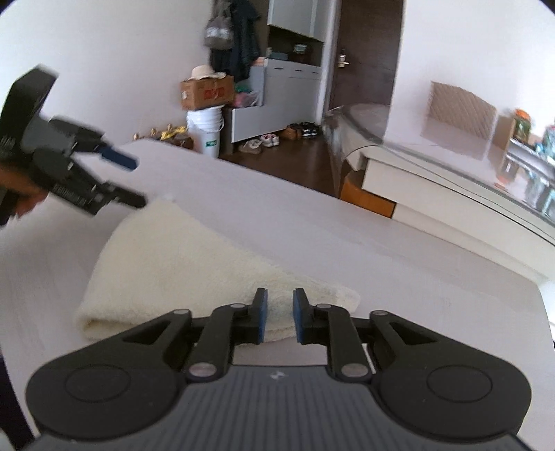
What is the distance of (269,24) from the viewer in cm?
181.3

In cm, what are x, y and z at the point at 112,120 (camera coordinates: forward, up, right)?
(146.6, 84.2, -121.7)

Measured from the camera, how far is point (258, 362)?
0.489 ft

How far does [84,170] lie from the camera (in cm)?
18.9

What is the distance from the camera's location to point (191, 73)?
182.0 centimetres

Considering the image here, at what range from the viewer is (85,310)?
0.420 feet

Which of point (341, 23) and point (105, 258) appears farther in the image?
point (341, 23)

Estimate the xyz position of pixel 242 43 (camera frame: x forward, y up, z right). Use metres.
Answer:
(1.857, 1.738, -0.330)

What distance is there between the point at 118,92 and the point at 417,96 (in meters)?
2.07

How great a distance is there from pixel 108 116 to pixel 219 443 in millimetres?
2051

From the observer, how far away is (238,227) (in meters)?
0.27

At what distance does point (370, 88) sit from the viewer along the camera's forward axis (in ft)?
9.12

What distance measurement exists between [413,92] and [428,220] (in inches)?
61.40

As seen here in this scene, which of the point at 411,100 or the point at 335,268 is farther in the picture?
the point at 411,100

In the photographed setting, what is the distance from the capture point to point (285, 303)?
0.15 metres

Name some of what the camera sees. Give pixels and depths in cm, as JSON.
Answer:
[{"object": "white bucket", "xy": [205, 132], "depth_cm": 195.4}]

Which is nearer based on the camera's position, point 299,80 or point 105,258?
point 105,258

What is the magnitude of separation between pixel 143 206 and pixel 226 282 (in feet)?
0.50
